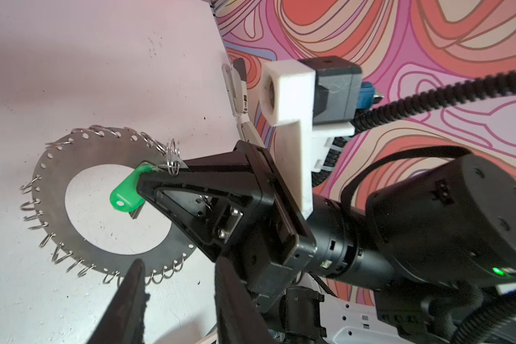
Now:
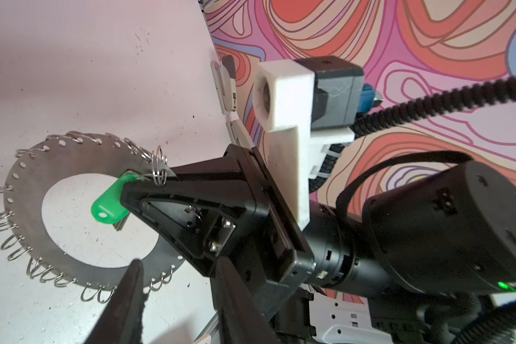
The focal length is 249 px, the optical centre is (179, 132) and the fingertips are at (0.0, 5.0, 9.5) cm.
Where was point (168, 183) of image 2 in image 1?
[181, 174]
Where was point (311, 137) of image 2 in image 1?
[313, 131]
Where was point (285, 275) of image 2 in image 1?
[288, 257]
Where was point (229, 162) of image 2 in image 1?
[238, 156]
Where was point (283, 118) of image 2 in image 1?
[287, 113]
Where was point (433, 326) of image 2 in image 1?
[437, 317]
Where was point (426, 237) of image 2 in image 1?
[425, 226]
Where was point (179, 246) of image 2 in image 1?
[190, 233]
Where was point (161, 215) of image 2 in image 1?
[173, 204]
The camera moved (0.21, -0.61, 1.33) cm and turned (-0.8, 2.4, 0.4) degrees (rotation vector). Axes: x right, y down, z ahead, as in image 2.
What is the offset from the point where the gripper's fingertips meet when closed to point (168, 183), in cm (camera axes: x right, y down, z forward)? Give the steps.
In image 1: (181, 174)
Lens distortion: small
With the camera's turn undone = (181, 174) rotated by (0.8, -2.4, -0.4) degrees = (171, 170)
Disparity in y = 170 - 183 = -13 px
Pixels from centre = 170 - 132 = 38 px
Depth = (focal length · move down - pixels from centre · move ahead) / disparity = (249 · (-0.61) - 38 · 1.33) / (-13) = (-151.89 - 50.54) / (-13) = -202.43 / (-13) = 15.6 cm
Right of the camera ≈ -0.7 cm
Down from the camera ≈ 3.0 cm
From the fingertips = (right, down, depth) - fingertips = (-0.7, 3.0, 15.6) - (0.0, 5.0, 9.5) = (-0.7, -2.0, 6.1) cm
Between the fingers? no
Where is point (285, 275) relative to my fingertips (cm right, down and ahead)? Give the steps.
In image 1: (288, 257)
Lens distortion: small
With the camera's turn undone = (288, 257) rotated by (0.8, -2.4, -0.4) degrees = (276, 250)
Disparity in y = 250 - 275 = -25 px
Pixels from centre = 250 - 132 = 118 px
Depth = (focal length · move down - pixels from centre · move ahead) / disparity = (249 · (-0.61) - 118 · 1.33) / (-25) = (-151.89 - 156.94) / (-25) = -308.83 / (-25) = 12.4 cm
Right of the camera ≈ 5.3 cm
Down from the camera ≈ 6.7 cm
From the fingertips = (right, down, depth) - fingertips = (5.3, 6.7, 12.4) - (0.0, 5.0, 9.5) = (5.3, 1.7, 2.9) cm
Between the fingers? no
